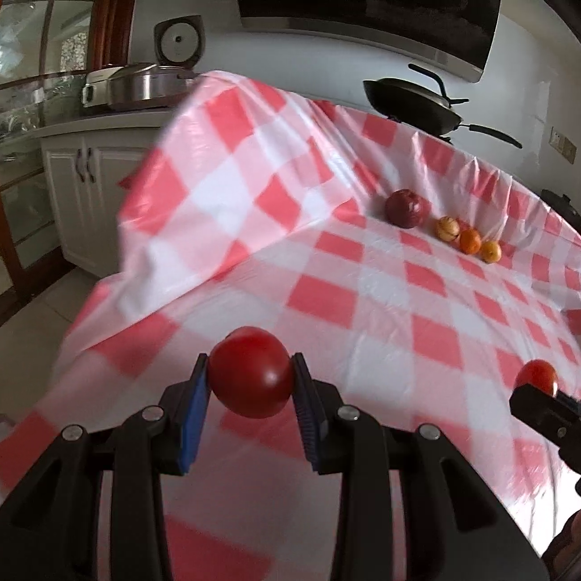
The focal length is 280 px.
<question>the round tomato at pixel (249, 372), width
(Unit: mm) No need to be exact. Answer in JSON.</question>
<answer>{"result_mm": 34}</answer>
